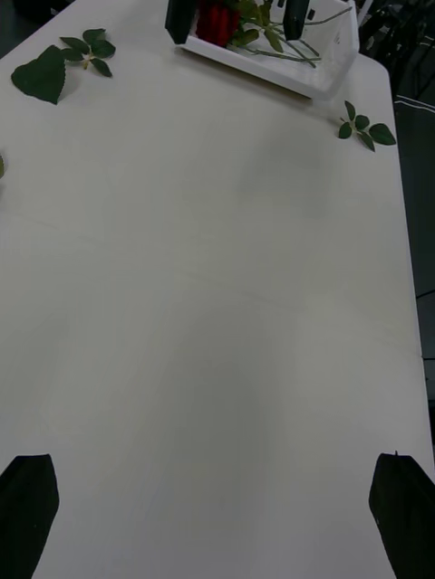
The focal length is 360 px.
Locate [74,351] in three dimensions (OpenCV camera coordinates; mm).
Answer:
(-142, 63, 358)

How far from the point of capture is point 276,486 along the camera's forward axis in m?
0.344

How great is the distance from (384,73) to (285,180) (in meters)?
0.603

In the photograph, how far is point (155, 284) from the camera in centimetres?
42.0

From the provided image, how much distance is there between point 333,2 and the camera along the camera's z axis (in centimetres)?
76.3

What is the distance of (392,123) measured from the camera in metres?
0.784

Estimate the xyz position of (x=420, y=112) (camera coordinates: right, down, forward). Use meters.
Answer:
(1.513, -1.311, 2.591)

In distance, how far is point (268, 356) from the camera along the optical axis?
16.20 inches

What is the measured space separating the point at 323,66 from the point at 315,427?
0.774 meters

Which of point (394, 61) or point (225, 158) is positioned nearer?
point (225, 158)

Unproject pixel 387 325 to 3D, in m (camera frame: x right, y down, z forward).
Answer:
(0.235, 0.049, 0.483)

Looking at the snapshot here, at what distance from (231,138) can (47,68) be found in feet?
0.987

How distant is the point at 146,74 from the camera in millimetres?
633

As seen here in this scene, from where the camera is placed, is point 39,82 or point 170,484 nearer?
point 170,484

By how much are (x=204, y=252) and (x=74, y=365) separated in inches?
8.20

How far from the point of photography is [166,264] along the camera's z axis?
43.9cm

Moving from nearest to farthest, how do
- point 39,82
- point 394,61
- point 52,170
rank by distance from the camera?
point 52,170 < point 39,82 < point 394,61

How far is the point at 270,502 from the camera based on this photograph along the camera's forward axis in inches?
13.19

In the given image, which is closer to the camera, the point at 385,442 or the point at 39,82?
the point at 385,442

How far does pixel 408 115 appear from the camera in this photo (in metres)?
2.517

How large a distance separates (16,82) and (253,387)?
1.835 ft

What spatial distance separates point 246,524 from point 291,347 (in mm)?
190

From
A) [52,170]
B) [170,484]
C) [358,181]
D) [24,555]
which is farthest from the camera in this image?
[358,181]
